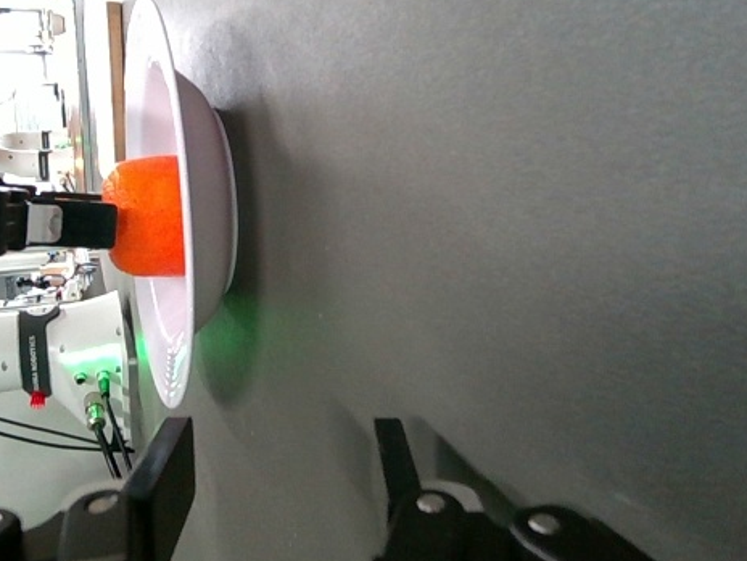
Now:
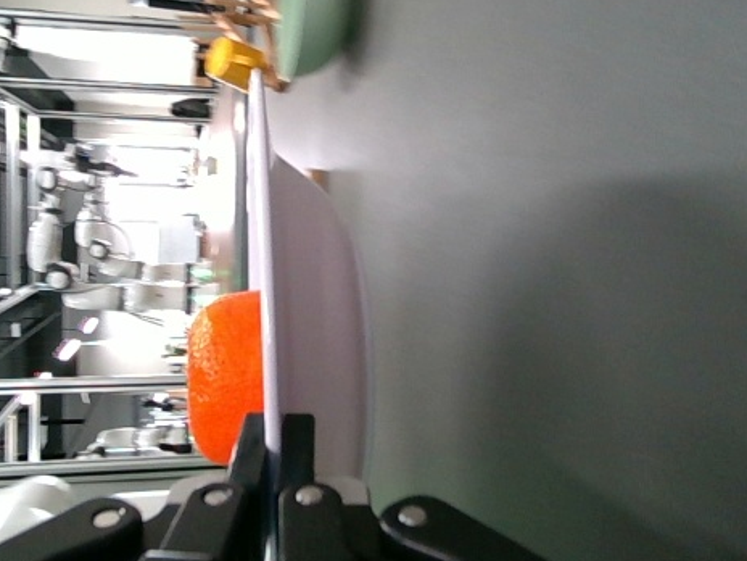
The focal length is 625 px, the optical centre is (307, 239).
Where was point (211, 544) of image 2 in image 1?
on the gripper
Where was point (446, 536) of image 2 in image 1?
on the gripper
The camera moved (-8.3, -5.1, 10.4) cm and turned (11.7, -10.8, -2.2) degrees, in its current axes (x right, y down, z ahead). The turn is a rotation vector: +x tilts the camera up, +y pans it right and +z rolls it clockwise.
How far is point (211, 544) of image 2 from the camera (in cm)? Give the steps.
In image 1: it moves with the camera, so can't triangulate
Estimated depth ≈ 10.5 cm
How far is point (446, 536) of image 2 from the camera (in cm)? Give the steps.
In image 1: it moves with the camera, so can't triangulate
Estimated depth ≈ 10.5 cm
